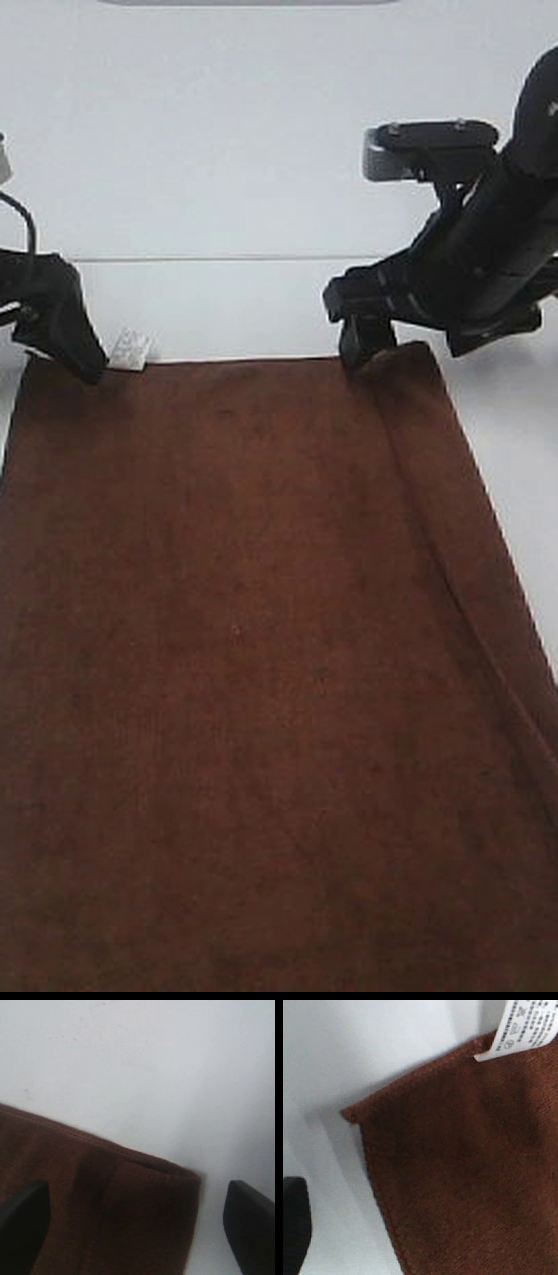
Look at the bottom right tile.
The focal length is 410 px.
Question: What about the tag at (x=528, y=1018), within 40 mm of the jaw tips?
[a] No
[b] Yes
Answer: a

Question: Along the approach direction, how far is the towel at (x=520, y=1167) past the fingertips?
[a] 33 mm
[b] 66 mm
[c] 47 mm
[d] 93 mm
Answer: a

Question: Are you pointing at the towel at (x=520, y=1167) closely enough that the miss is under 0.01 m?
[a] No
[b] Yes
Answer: a

